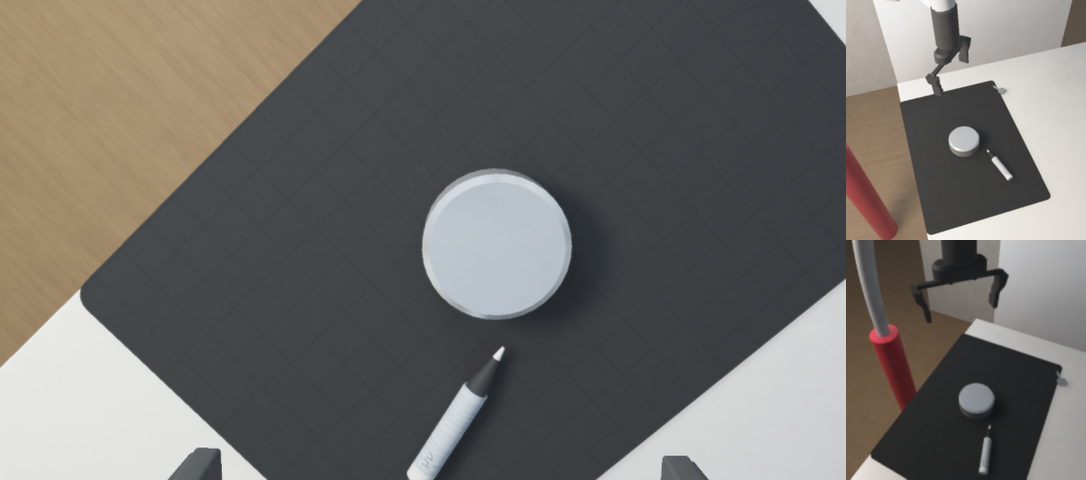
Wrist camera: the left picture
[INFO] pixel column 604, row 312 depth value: 46.1 centimeters
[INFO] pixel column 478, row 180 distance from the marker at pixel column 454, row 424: 15.6 centimeters
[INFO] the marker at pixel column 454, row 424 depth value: 46.3 centimeters
